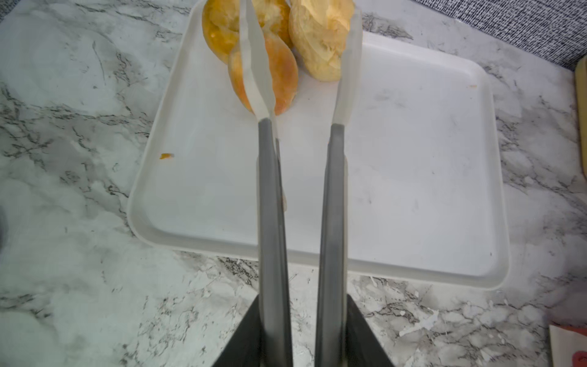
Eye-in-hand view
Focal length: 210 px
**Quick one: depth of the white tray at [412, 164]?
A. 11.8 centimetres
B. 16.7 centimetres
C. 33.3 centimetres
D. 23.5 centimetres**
D.

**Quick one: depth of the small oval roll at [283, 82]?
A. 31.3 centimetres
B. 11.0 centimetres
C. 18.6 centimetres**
C.

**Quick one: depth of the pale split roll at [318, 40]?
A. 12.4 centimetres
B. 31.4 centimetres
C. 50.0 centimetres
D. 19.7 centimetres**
D.

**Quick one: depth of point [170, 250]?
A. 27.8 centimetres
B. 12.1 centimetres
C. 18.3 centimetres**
C.

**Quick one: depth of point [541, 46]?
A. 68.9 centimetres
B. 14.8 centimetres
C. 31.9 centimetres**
C.

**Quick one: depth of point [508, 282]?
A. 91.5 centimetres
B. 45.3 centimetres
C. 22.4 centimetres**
C.

